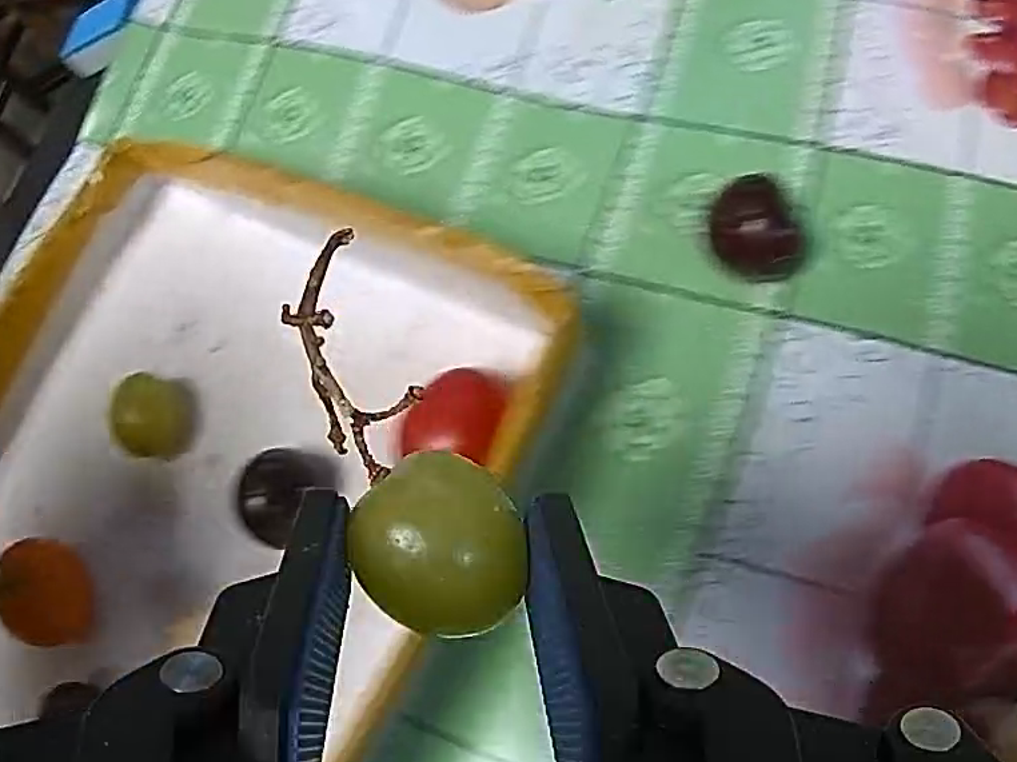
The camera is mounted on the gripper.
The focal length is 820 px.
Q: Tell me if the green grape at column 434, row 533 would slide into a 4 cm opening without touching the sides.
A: Yes
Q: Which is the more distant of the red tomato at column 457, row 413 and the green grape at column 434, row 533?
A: red tomato
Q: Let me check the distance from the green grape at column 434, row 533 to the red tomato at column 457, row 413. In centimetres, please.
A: 9.0
